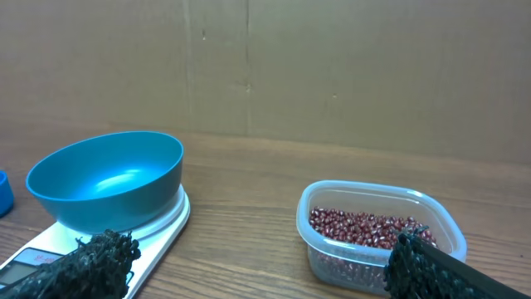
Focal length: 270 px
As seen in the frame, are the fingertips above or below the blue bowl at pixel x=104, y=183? below
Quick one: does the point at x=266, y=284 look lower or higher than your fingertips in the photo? lower
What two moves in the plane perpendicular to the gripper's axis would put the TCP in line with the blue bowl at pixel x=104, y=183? left: 225 mm and down: 130 mm
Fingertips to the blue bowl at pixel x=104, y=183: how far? approximately 358 mm
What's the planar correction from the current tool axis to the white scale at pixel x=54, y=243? left: 241 mm and down: 156 mm
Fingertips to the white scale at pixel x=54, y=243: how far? approximately 328 mm
